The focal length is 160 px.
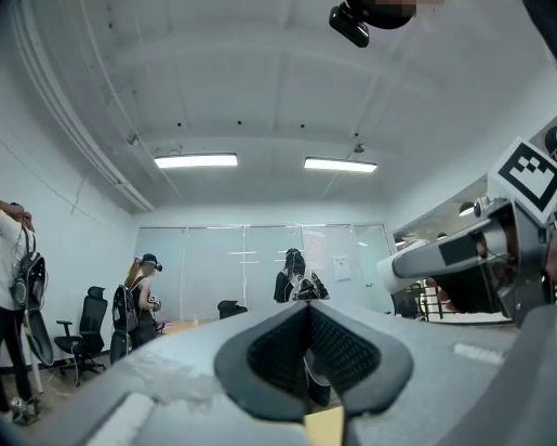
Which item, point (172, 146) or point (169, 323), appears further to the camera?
point (172, 146)

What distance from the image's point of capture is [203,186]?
9.873 feet

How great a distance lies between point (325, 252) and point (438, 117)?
3.092 metres

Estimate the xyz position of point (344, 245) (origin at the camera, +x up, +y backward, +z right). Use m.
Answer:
(-0.419, -2.827, 1.202)

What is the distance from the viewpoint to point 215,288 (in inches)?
94.15

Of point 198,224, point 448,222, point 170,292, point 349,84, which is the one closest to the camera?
point 349,84

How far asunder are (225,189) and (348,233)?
8.151 ft

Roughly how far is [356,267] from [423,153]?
95.93 inches

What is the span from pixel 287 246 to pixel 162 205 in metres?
2.430

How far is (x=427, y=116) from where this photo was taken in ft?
5.788

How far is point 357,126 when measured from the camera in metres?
2.292

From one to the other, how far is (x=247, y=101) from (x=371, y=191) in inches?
122.27

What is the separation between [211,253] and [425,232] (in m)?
6.235

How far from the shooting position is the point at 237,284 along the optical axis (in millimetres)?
2448

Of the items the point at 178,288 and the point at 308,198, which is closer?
the point at 178,288

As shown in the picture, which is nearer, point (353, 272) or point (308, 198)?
point (353, 272)

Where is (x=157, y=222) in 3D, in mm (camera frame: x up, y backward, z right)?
(-6, -2680, -2196)

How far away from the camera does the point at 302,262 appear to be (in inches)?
57.71

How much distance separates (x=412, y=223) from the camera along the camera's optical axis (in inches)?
98.90

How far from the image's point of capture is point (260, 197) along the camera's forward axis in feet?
9.970

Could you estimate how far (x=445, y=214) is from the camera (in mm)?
3623

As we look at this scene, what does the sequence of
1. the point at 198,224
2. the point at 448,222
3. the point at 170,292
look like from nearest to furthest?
the point at 170,292
the point at 198,224
the point at 448,222

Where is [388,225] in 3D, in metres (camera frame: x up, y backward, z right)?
(-0.076, -3.050, 2.372)
